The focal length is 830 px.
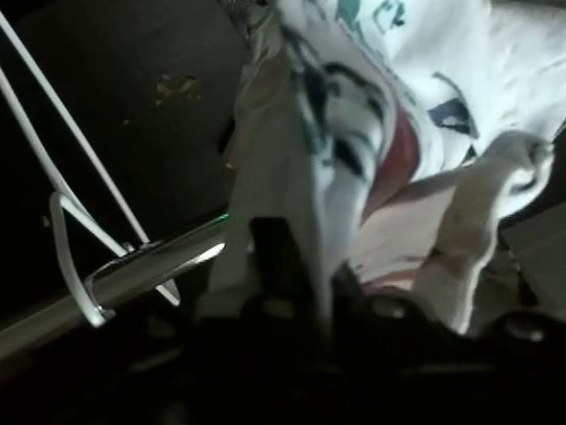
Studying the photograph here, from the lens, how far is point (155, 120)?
86.5 cm

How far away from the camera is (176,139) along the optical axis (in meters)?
0.888

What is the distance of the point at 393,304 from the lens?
14.2 centimetres

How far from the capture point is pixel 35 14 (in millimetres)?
753

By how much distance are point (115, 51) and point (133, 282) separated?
1.456ft

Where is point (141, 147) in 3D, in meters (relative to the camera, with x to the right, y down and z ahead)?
(-0.152, -0.070, 0.882)

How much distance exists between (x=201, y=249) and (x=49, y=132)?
492 millimetres

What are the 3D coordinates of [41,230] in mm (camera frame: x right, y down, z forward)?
(-275, 21, 915)

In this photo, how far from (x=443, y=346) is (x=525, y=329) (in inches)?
0.60

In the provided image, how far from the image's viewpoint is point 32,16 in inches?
29.65

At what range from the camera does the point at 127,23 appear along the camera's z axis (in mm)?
788

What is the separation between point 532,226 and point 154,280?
1.321 m

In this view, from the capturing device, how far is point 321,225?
0.153 meters

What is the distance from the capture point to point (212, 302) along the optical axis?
0.137 metres

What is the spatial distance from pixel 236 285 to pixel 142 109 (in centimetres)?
73.3

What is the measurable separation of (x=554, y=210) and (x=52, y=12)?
3.767ft

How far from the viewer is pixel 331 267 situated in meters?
0.150

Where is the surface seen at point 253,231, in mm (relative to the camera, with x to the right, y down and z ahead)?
(-6, 3, 157)
